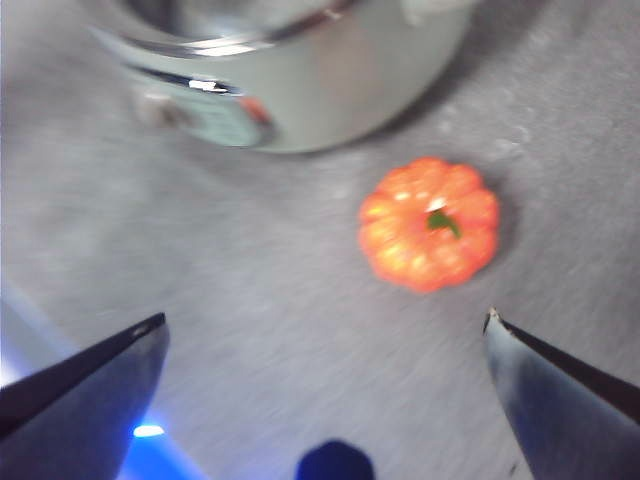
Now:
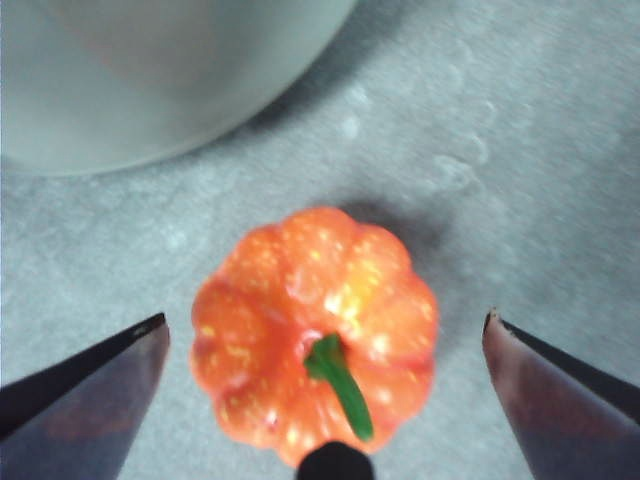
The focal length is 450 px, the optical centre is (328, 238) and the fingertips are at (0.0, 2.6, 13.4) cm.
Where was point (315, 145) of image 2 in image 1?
[423, 138]
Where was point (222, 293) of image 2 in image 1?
[379, 195]
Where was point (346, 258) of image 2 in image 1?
[444, 174]
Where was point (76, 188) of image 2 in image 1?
[282, 168]
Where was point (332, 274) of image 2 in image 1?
[437, 182]
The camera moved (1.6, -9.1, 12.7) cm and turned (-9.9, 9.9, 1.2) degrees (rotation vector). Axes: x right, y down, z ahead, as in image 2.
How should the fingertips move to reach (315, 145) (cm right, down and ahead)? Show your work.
In image 1: (423, 138)
Lens distortion: small
With the camera's turn undone = (423, 138) rotated by (9.9, -9.9, -1.2) degrees = (344, 54)
Parallax in y = 54 - 145 = -91 px
Pixels from centre = 54 - 238 = -184 px
Depth = (focal length * move down - pixels from centre * move ahead) / parallax = (450 * (-9.1) - (-184) * 12.7) / (-91) = (-4095 - (-2336.8)) / (-91) = -1758.2 / (-91) = 19.3 cm
Right of the camera = (x - centre x) * depth / focal length = (315 - 328) * 19.3 / 450 = -0.6 cm
Down from the camera = (y - centre y) * depth / focal length = (145 - 238) * 19.3 / 450 = -4.0 cm
Offset = (right, down, depth) - fingertips = (-0.6, -4.0, 19.3) - (0.0, 2.6, 13.4) = (-0.6, -6.6, 5.9) cm
If I closed now, would that point be between the fingertips? no
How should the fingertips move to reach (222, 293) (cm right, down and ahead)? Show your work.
In image 1: (379, 195)
Lens distortion: small
With the camera's turn undone = (379, 195) rotated by (9.9, -9.9, -1.2) degrees = (299, 114)
Parallax in y = 114 - 293 = -179 px
Pixels from centre = 114 - 238 = -124 px
Depth = (focal length * move down - pixels from centre * move ahead) / parallax = (450 * (-9.1) - (-124) * 12.7) / (-179) = (-4095 - (-1574.8)) / (-179) = -2520.2 / (-179) = 14.1 cm
Right of the camera = (x - centre x) * depth / focal length = (222 - 328) * 14.1 / 450 = -3.3 cm
Down from the camera = (y - centre y) * depth / focal length = (293 - 238) * 14.1 / 450 = 1.7 cm
Offset = (right, down, depth) - fingertips = (-3.3, 1.7, 14.1) - (0.0, 2.6, 13.4) = (-3.3, -0.9, 0.7) cm
If I closed now, would that point be between the fingertips? maybe
